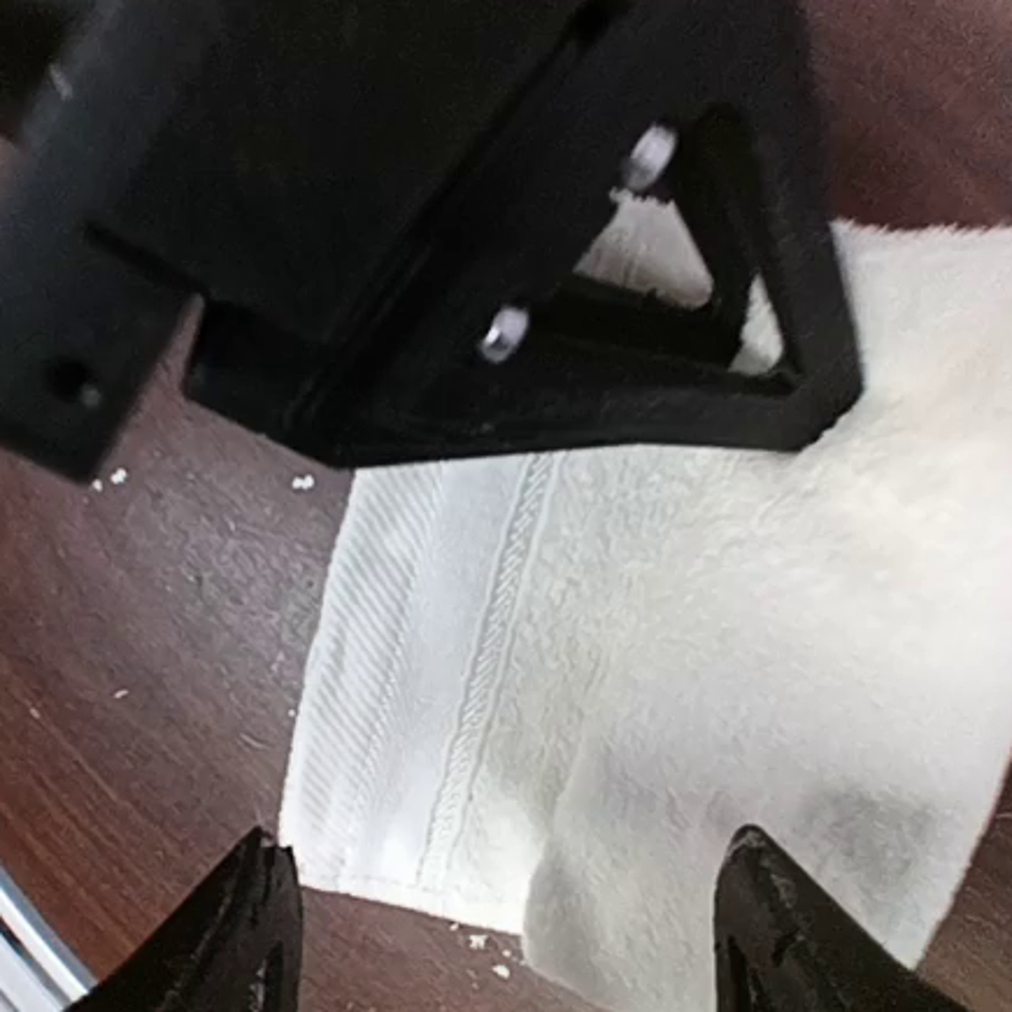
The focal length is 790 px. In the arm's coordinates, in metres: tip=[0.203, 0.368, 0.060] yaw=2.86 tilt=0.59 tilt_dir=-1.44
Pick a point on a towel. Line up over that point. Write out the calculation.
Towel: at (589, 664)
Spot straight below the gripper: (562, 789)
Gap right in the picture ≈ 0.005 m
Gap up in the picture ≈ 0.022 m
Picture right, in the arm's axes = (cos(yaw), sin(yaw)) = (cos(2.86), sin(2.86)) = (-0.961, 0.278)
Picture up, in the arm's axes = (-sin(yaw), cos(yaw)) = (-0.278, -0.961)
Move = gap right × picture right + gap up × picture up = 0.005 × (-0.961, 0.278) + 0.022 × (-0.278, -0.961) = (-0.011, -0.020) m
Target = tip + move = (0.203, 0.368) + (-0.011, -0.020) = (0.192, 0.348) m
Length of the move = √((-0.011)² + (-0.020)²) = 0.023 m
Lined up already (within 0.02 m)? 0.023 ≥ 0.02, so no
